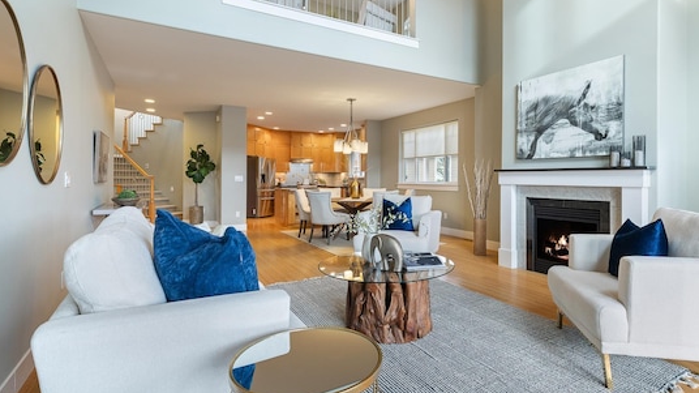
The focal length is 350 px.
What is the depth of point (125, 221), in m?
1.775
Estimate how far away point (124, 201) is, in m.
4.520
